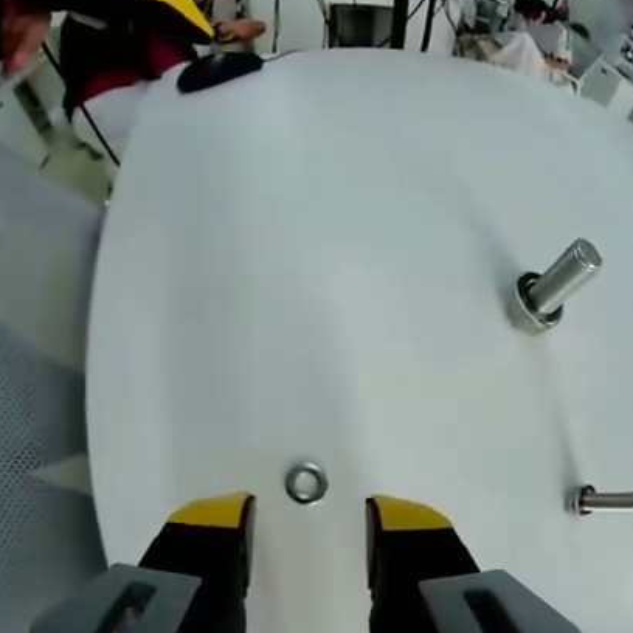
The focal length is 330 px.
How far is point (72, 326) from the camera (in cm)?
18.0
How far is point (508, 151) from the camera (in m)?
0.215
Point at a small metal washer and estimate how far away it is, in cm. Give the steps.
Position in the image: (300, 472)
Edges: (287, 492), (325, 473)
Span in the image = sqrt((325 - 287)**2 + (492 - 473)**2) = 42 px
Physical span ~ 1.9 cm
Depth = focal length * physical span / span in the image = 330 * 1.9 / 42 = 14.9 cm
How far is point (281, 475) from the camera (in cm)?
14.1
